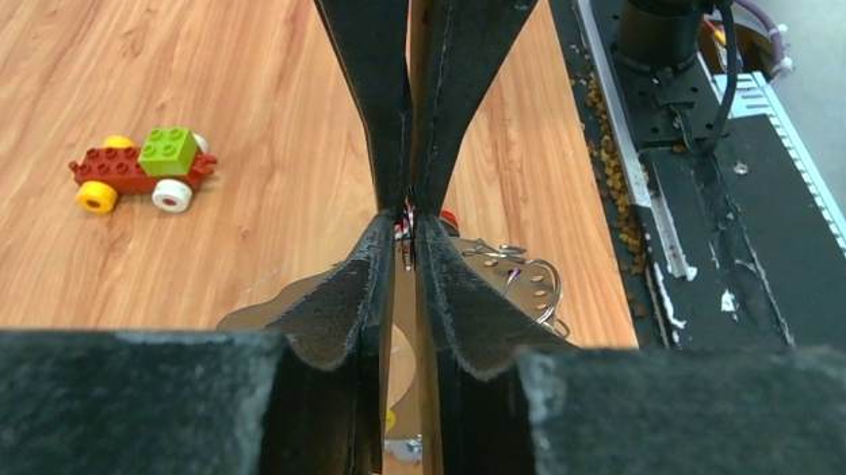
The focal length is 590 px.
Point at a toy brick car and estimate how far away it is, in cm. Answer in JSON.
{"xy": [163, 168], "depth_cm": 43.7}
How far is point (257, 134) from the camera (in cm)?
50.1
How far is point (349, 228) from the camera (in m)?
0.43
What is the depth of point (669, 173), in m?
0.42
